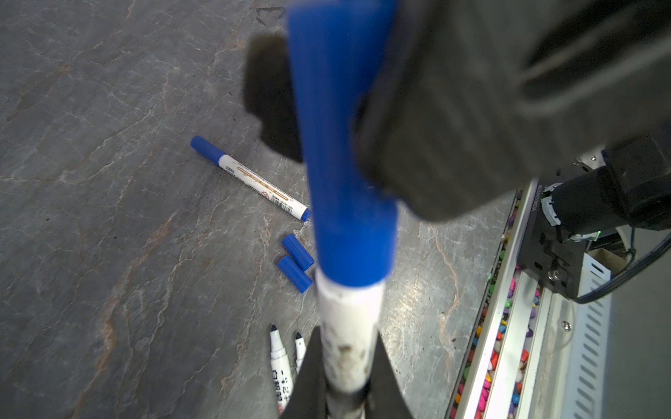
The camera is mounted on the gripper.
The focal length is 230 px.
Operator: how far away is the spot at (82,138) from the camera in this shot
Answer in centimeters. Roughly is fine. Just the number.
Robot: 23
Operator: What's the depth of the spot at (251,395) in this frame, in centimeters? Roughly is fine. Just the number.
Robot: 19
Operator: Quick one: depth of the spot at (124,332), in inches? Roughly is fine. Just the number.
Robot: 7
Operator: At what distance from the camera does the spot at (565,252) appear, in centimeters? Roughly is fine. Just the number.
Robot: 28
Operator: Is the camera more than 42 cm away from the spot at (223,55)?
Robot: No.
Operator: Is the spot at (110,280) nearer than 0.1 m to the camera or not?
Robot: No.
